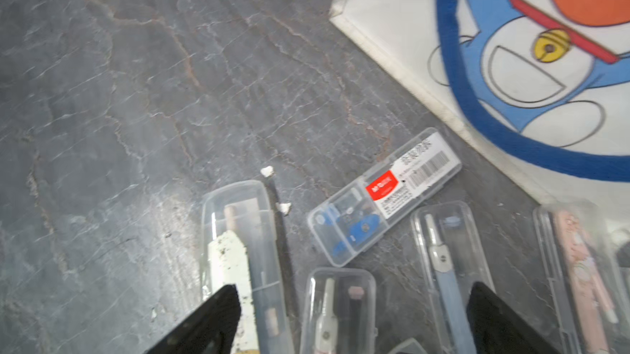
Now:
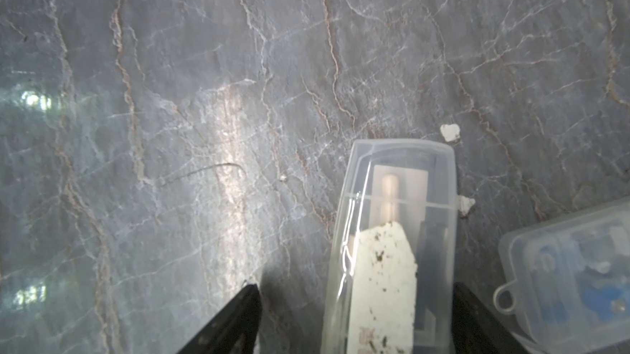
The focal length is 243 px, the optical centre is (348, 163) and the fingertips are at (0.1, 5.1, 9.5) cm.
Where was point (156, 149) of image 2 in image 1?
[74, 249]
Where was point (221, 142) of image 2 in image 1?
[121, 228]
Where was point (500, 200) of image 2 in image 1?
[304, 197]
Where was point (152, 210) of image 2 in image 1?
[77, 289]
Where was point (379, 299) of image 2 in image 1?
[227, 274]
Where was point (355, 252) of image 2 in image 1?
[209, 255]
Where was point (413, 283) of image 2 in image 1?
[245, 258]
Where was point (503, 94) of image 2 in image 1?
[292, 141]
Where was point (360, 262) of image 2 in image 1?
[212, 258]
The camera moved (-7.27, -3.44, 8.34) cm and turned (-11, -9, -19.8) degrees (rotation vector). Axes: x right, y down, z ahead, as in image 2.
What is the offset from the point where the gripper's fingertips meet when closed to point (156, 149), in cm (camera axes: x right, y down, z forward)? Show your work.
Same point in image 1: (74, 249)
Lens distortion: small, but non-square pixels can throw off triangulation
Estimated depth ≈ 10.5 cm
Right of the camera = (x − centre x) × depth ÷ focal length = (156 − 348) × 10.5 ÷ 243 = -8.3 cm
Down from the camera = (y − centre y) × depth ÷ focal length = (149 − 163) × 10.5 ÷ 243 = -0.6 cm
From the fingertips = (right, down, depth) − fingertips = (-8.3, -0.6, 10.5) − (0.1, 5.1, 9.5) = (-8.4, -5.7, 1.0) cm
Would the fingertips close on that exact spot? no
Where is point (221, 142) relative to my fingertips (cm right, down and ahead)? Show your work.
Same point in image 1: (121, 228)
Lens distortion: small
Corrected for the turn = (121, 228) rotated by (11, 9, 19.8) degrees = (184, 112)
Parallax in x = 184 − 221 = -37 px
Pixels from centre = 184 − 348 = -164 px
Depth = (focal length × move right − pixels from centre × move ahead) ÷ parallax = (243 × (-7.27) − (-164) × 8.34) ÷ (-37) = (-1766.61 − (-1367.76)) ÷ (-37) = -398.85 ÷ (-37) = 10.8 cm
Right of the camera = (x − centre x) × depth ÷ focal length = (221 − 348) × 10.8 ÷ 243 = -5.6 cm
Down from the camera = (y − centre y) × depth ÷ focal length = (142 − 163) × 10.8 ÷ 243 = -0.9 cm
From the fingertips = (right, down, depth) − fingertips = (-5.6, -0.9, 10.8) − (0.1, 5.1, 9.5) = (-5.7, -6.0, 1.3) cm
Would the fingertips close on that exact spot? no
